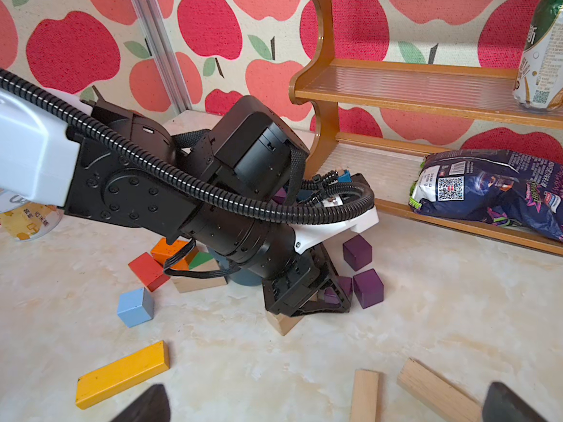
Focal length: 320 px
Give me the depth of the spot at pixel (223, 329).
about 407 millimetres
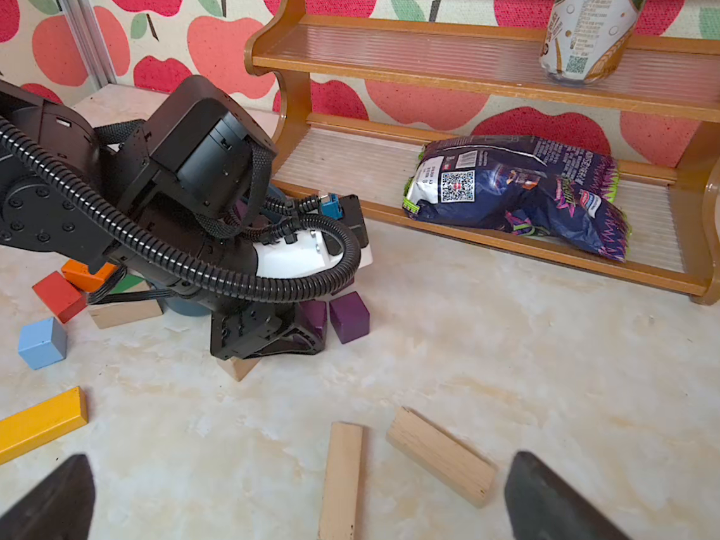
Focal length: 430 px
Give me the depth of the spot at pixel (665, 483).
about 348 millimetres
